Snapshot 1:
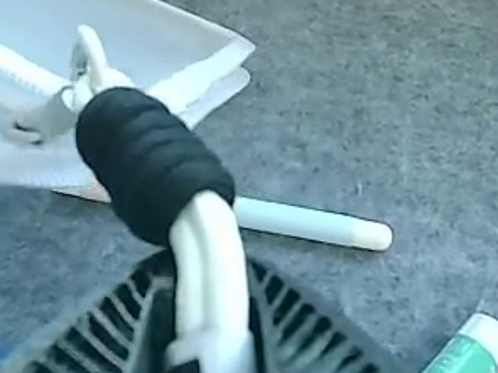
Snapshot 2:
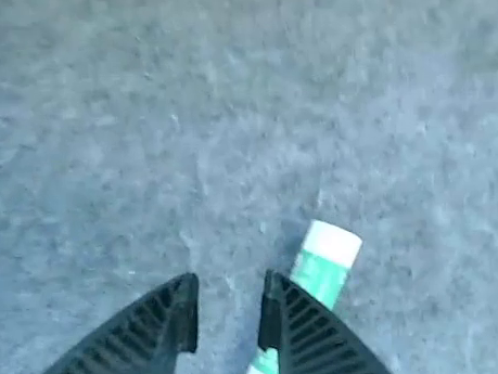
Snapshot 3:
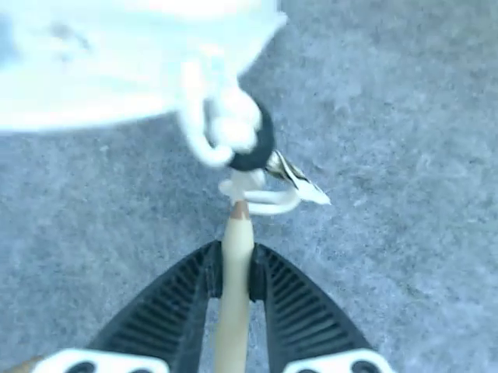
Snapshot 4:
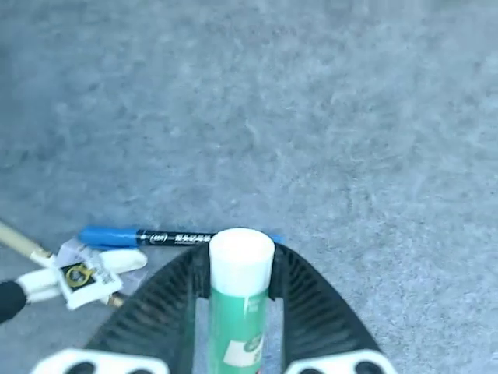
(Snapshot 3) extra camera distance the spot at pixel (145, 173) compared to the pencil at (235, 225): 11 centimeters
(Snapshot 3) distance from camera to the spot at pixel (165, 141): 24 centimeters
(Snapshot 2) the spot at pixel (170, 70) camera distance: 21 centimeters
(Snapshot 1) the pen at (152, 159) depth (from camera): 12 centimeters
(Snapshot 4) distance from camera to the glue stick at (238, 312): 12 centimeters
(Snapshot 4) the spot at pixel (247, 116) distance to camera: 23 centimeters
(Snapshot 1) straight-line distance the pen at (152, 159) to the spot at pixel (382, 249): 20 centimeters
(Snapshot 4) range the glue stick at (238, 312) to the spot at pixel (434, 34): 20 centimeters
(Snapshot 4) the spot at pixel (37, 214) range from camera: 25 centimeters
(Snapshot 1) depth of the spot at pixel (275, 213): 31 centimeters
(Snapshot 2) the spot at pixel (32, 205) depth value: 20 centimeters
